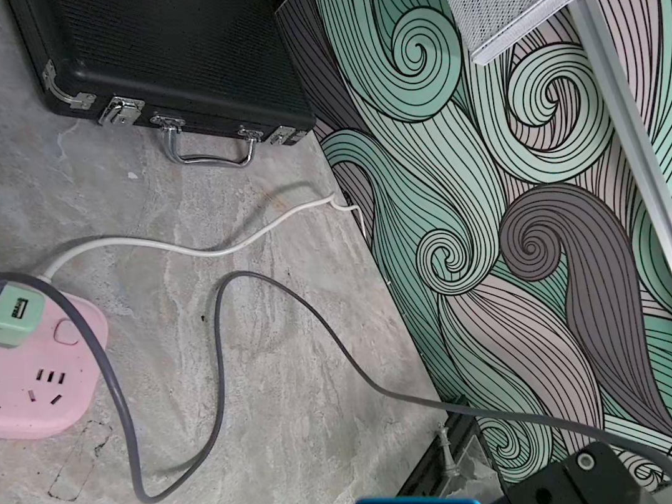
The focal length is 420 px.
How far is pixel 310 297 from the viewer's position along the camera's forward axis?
567 mm

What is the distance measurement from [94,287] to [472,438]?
0.594 meters

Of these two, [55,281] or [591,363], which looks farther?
[591,363]

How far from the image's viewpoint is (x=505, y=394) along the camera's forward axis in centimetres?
68.0

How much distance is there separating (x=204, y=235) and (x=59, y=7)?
208mm

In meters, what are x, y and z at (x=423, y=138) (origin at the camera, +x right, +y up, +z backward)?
(0.145, 0.168, -0.678)

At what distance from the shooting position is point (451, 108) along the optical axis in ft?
2.109

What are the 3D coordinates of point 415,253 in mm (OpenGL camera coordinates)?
(144, -5, -728)

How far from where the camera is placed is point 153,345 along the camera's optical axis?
41.7 cm

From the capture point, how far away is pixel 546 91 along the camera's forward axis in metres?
0.557

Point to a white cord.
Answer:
[186,251]

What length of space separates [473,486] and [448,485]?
0.079m

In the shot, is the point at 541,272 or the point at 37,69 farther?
the point at 541,272

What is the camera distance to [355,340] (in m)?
0.593

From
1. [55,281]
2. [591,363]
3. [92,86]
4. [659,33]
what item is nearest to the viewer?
[55,281]

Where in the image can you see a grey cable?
(218, 369)

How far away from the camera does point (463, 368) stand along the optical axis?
71.7cm

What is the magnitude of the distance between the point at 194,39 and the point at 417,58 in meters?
0.316

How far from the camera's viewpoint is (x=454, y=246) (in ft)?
2.241
